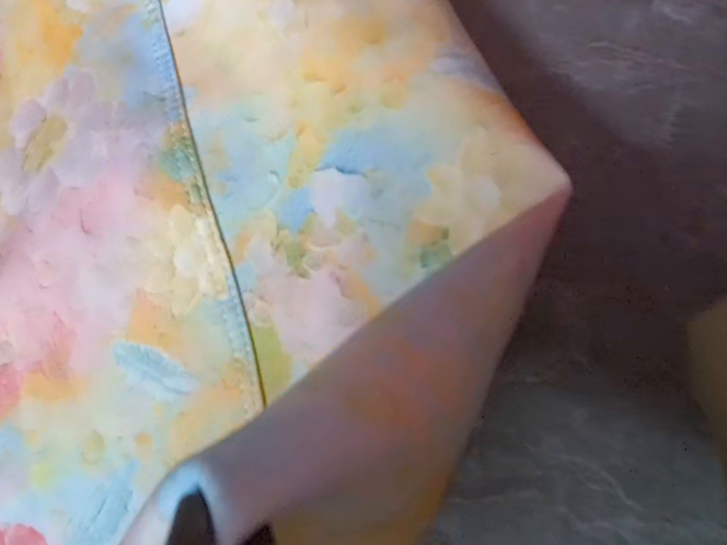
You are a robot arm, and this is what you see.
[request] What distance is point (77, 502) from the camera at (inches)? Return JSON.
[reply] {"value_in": 8.3}
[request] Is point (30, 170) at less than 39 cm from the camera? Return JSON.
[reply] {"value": true}
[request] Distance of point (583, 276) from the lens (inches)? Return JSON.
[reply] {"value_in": 7.9}
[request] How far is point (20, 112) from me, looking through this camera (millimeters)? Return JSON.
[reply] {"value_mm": 238}
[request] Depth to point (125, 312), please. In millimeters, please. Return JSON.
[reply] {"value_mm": 215}
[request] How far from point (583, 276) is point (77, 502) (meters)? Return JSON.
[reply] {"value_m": 0.147}
